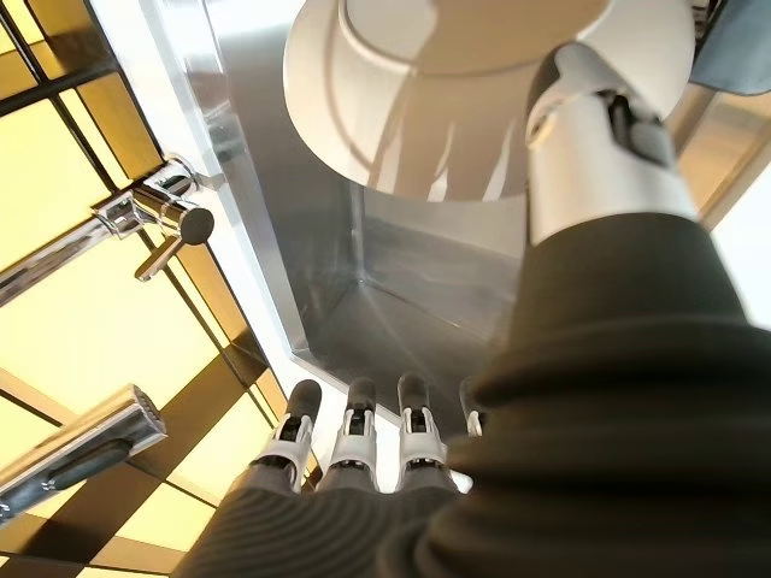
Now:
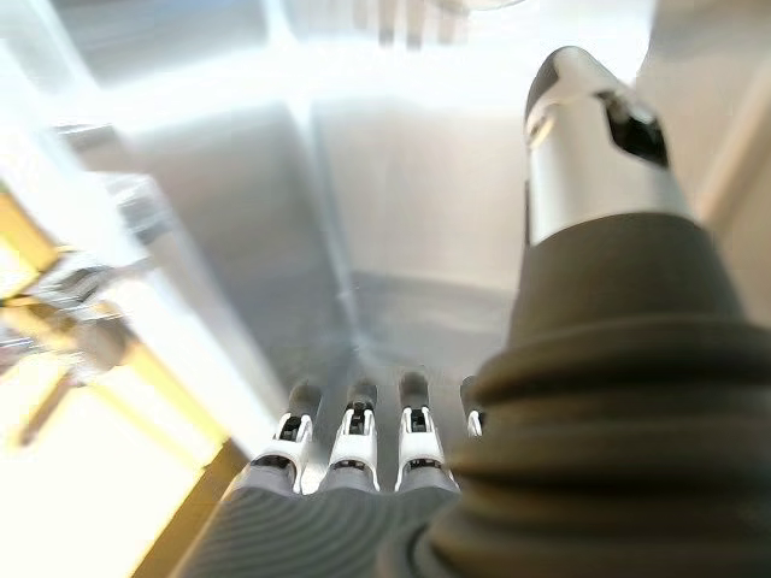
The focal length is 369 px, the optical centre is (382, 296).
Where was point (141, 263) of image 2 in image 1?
[217, 177]
